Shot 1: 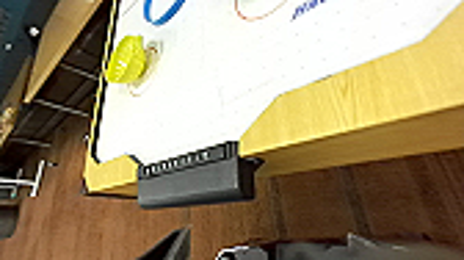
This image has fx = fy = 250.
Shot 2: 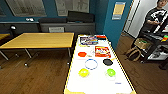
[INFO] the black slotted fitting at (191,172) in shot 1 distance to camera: 0.342 meters
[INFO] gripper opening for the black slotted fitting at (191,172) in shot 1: 0.069 meters
